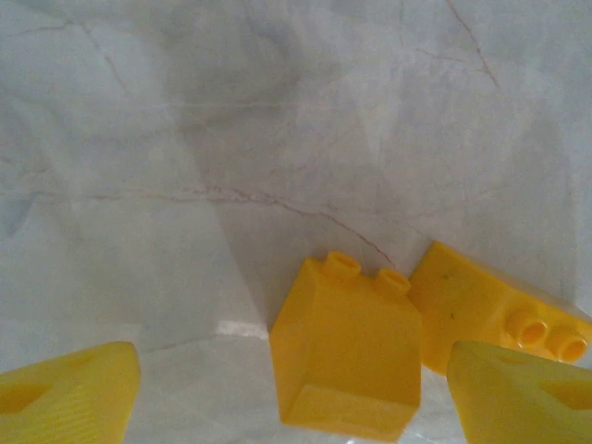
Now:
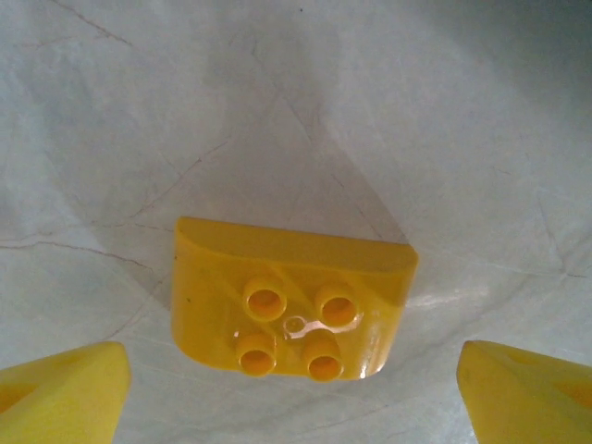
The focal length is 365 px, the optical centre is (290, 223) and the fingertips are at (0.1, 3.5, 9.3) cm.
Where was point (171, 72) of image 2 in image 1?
[510, 118]
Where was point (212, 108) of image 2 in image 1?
[518, 156]
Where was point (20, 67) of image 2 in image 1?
[410, 66]
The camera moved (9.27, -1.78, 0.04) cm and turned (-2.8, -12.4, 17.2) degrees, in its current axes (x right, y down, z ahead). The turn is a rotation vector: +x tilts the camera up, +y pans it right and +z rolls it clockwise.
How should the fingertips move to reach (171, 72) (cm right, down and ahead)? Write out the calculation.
Match in image 1: (510, 118)
Lens distortion: small
With the camera's turn undone = (510, 118) rotated by (2.8, 12.4, -17.2) degrees = (586, -7)
Shift in x = 586 - 171 = 415 px
Pixels from centre = 586 - 290 = 296 px
Depth = (focal length * move right - pixels from centre * move ahead) / shift = (365 * 9.27 - 296 * 0.04) / 415 = (3383.55 - 11.84) / 415 = 3371.71 / 415 = 8.1 cm
Right of the camera = (x - centre x) * depth / focal length = (171 - 290) * 8.1 / 365 = -2.6 cm
Down from the camera = (y - centre y) * depth / focal length = (72 - 223) * 8.1 / 365 = -3.4 cm
Offset = (right, down, depth) - fingertips = (-2.6, -3.4, 8.1) - (0.1, 3.5, 9.3) = (-2.7, -6.9, -1.2) cm
Between the fingers? no
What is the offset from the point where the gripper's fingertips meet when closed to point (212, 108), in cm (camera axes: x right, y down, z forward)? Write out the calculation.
Match in image 1: (518, 156)
Lens distortion: small
With the camera's turn undone = (518, 156) rotated by (2.8, 12.4, -17.2) degrees = (609, 33)
Shift in x = 609 - 212 = 397 px
Pixels from centre = 609 - 290 = 319 px
Depth = (focal length * move right - pixels from centre * move ahead) / shift = (365 * 9.27 - 319 * 0.04) / 397 = (3383.55 - 12.76) / 397 = 3370.79 / 397 = 8.5 cm
Right of the camera = (x - centre x) * depth / focal length = (212 - 290) * 8.5 / 365 = -1.8 cm
Down from the camera = (y - centre y) * depth / focal length = (108 - 223) * 8.5 / 365 = -2.7 cm
Offset = (right, down, depth) - fingertips = (-1.8, -2.7, 8.5) - (0.1, 3.5, 9.3) = (-1.9, -6.2, -0.8) cm
Between the fingers? no
